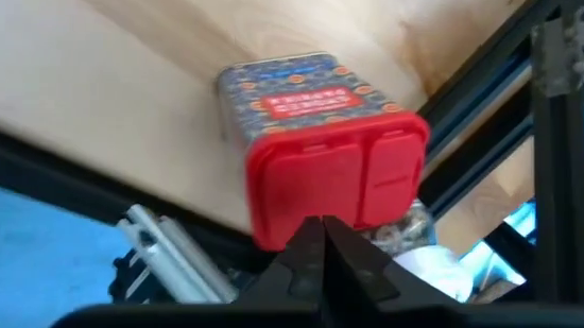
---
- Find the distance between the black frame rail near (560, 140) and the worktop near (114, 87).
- approx. 7.9in
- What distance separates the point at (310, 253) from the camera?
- approx. 3.0in
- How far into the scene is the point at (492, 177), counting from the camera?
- approx. 10.9in
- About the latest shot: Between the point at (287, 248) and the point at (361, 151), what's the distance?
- approx. 1.9in
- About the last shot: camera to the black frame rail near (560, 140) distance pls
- approx. 5.9in
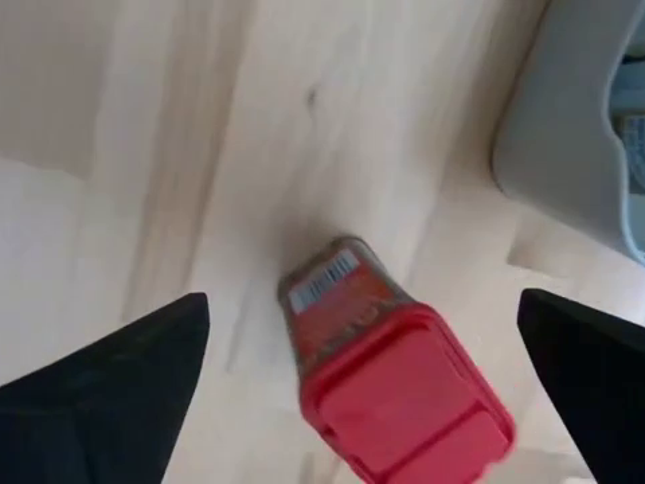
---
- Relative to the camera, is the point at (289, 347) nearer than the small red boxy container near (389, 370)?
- no
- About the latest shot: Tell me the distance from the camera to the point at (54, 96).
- approx. 6.2in
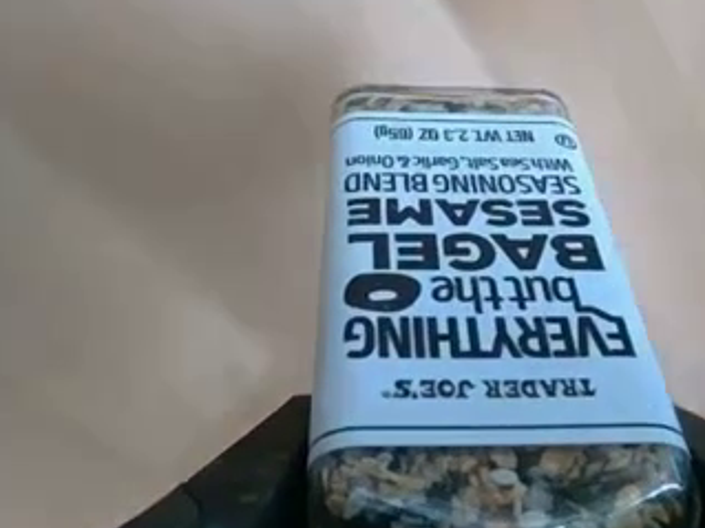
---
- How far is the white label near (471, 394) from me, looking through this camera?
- approx. 3.0in
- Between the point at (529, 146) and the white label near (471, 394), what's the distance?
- approx. 1.9in
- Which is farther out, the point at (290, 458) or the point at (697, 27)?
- the point at (697, 27)
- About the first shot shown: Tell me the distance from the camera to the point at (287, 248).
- approx. 3.1in
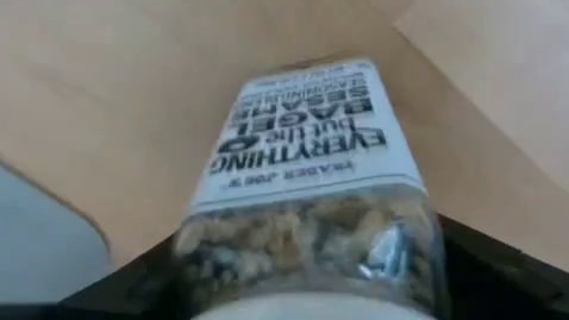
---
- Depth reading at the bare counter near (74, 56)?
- approx. 5.3in
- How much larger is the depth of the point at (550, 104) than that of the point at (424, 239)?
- approx. 2.4in
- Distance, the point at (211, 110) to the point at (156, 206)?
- approx. 2.2in
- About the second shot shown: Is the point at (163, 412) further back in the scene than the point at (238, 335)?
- no
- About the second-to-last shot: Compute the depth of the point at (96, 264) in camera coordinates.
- approx. 6.9in
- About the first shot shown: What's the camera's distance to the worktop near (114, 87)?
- approx. 6.2in
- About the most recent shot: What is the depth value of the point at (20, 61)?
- approx. 5.4in
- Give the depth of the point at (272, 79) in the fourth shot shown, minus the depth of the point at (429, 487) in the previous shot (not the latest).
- 2.1in
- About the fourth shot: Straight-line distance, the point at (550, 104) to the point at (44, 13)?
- approx. 6.8in
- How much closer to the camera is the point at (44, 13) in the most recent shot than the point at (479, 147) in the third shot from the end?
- 2.4in
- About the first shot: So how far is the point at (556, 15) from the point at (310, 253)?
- approx. 7.7in
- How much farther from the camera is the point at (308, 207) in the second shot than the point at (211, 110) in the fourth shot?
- 1.7in
